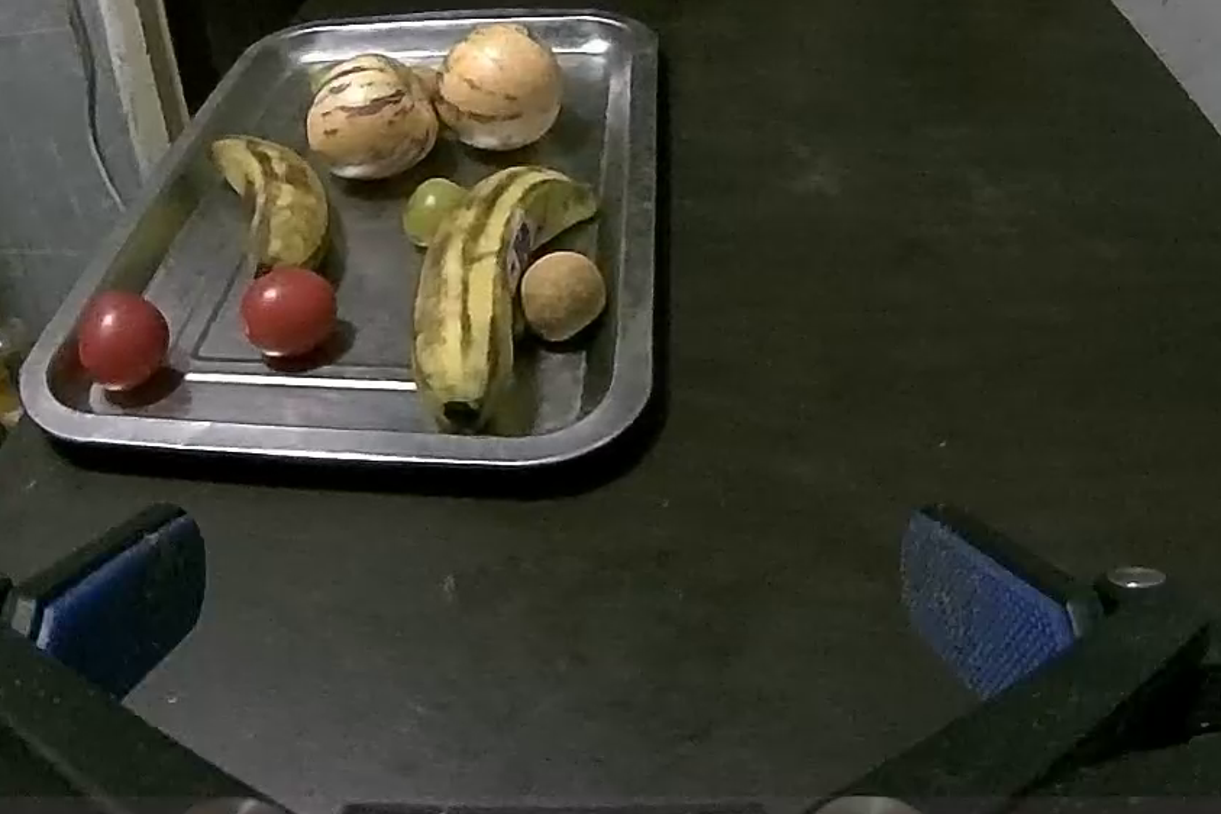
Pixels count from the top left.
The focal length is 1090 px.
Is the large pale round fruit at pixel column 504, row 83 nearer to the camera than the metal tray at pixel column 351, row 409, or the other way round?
the metal tray
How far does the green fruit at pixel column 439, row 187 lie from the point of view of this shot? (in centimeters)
39.0 centimeters
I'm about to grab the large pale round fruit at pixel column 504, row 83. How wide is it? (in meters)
0.049 meters
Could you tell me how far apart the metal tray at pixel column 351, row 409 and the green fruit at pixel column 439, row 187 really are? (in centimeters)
9.5 centimeters
